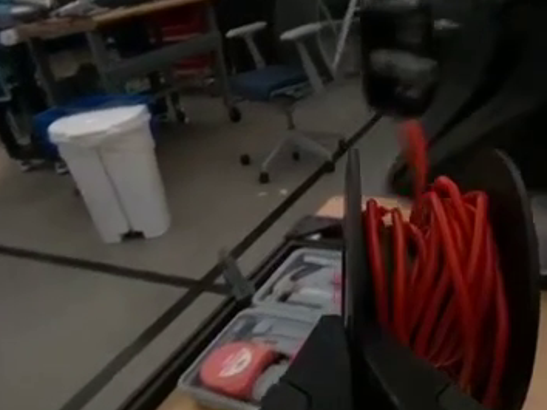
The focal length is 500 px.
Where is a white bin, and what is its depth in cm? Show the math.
Location: (102, 138)
Endpoints: (96, 110), (122, 237)
Size in the image = √((122 - 96)² + (237 - 110)²) = 130 px
Physical size ≈ 63.1 cm
Distance = focal length × physical size / size in the image = 500 × 63.1 / 130 = 242.7 cm
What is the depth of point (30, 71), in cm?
330.1
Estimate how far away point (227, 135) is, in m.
3.833
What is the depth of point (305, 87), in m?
2.810
